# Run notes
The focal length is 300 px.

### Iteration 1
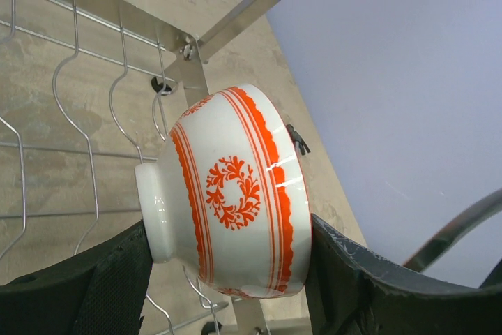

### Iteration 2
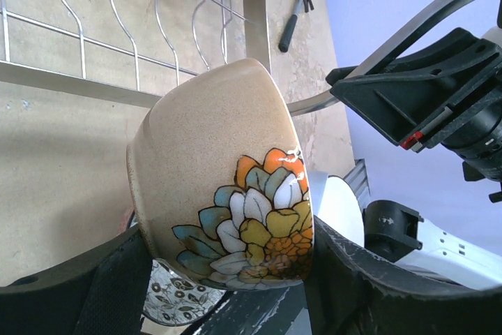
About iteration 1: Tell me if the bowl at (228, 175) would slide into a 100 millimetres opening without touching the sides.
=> yes
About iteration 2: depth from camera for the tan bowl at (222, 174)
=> Somewhere near 102 millimetres.
